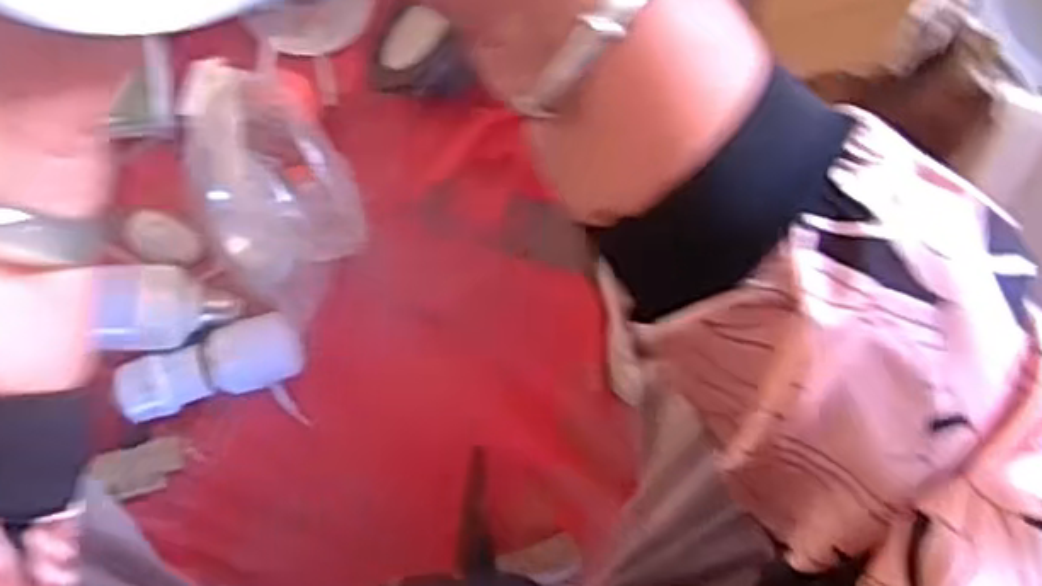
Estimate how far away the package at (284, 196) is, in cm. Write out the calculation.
Edge pixels: (187, 78), (331, 278)
Actual size ≈ 16.7 cm
Size in pixels = √((331 - 187)² + (278 - 78)²) = 246 px
Focal length ≈ 1100 px
Distance = focal length · actual size / size in pixels = 1100 · 16.7 / 246 = 74.7 cm
